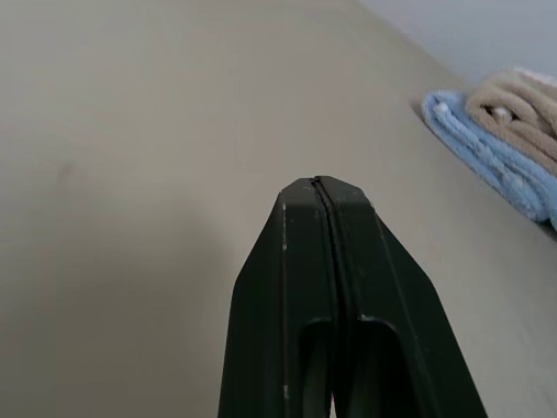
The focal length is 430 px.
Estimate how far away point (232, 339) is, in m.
0.059
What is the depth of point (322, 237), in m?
0.069
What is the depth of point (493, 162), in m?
0.348
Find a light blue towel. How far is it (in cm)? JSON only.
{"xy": [535, 191], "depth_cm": 33.5}
